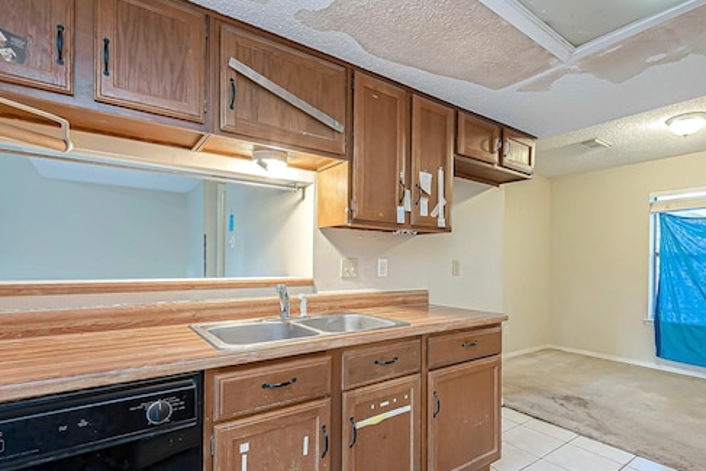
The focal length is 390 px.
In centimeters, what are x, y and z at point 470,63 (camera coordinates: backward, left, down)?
(-190, -56, -81)

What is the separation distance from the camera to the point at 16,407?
98 centimetres

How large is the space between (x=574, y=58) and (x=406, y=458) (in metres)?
2.01

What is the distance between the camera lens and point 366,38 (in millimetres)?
1751

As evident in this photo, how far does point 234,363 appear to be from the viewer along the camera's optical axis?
1.27 m

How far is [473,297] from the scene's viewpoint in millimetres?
3036

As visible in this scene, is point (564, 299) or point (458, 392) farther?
point (564, 299)

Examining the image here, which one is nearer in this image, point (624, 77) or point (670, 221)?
point (624, 77)

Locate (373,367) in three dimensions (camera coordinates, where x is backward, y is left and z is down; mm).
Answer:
(-1628, -90, 564)

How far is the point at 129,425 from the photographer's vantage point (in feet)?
3.67

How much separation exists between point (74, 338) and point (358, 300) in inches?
53.5

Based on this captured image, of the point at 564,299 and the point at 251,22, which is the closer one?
the point at 251,22

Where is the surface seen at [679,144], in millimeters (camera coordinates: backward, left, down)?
(-3738, -3193, -883)

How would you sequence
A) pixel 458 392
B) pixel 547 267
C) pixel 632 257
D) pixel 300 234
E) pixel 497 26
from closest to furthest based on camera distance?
pixel 497 26
pixel 458 392
pixel 300 234
pixel 632 257
pixel 547 267

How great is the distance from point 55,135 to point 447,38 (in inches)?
64.8

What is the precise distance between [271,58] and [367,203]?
77 cm

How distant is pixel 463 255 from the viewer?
3.00 m

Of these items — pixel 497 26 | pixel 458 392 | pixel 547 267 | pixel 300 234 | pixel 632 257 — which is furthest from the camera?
pixel 547 267

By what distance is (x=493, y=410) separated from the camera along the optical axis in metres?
2.10

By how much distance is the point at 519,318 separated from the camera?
4896 mm

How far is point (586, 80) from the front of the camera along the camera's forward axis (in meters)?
2.03

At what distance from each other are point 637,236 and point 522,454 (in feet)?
11.0

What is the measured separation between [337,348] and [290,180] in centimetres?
105
